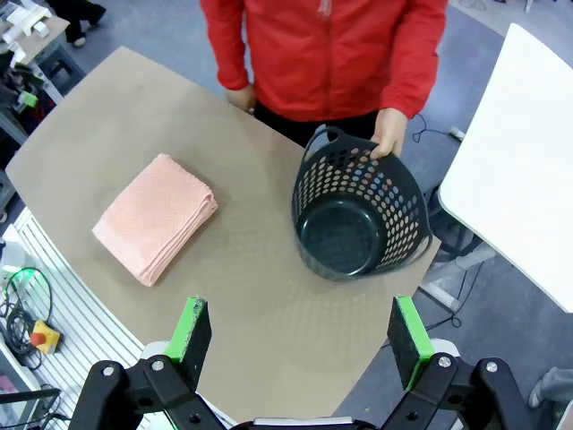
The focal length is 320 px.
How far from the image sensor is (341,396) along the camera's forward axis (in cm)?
60.3

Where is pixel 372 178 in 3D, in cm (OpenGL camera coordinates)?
(17.1, 8.7, -63.7)

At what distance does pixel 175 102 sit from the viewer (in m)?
0.835

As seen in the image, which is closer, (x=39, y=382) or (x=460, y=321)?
(x=39, y=382)

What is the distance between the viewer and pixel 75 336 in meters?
0.759

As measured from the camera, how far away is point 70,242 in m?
0.702

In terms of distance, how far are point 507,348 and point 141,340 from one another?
1804 millimetres

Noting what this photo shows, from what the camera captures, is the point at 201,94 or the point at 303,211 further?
the point at 201,94

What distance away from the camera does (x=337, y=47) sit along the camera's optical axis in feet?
1.895

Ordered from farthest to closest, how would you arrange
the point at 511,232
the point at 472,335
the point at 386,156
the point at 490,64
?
the point at 490,64
the point at 472,335
the point at 511,232
the point at 386,156

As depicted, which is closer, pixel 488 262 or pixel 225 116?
pixel 225 116

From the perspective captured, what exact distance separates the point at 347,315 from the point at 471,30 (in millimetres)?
2959

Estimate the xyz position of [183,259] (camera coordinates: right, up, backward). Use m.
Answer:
(-0.232, -0.085, -0.695)

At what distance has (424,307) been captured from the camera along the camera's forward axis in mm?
1518

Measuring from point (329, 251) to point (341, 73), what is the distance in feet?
1.274

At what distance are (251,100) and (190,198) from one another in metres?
0.322

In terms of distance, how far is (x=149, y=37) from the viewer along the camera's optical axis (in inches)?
84.50

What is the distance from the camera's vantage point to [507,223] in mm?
740

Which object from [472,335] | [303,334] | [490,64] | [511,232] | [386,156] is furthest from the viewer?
[490,64]

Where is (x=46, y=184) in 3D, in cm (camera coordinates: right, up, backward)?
(-70.6, 10.7, -75.5)

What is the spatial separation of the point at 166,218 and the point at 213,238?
4.57 inches

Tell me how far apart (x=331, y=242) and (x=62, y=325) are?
0.819 metres

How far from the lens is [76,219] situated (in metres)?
0.723
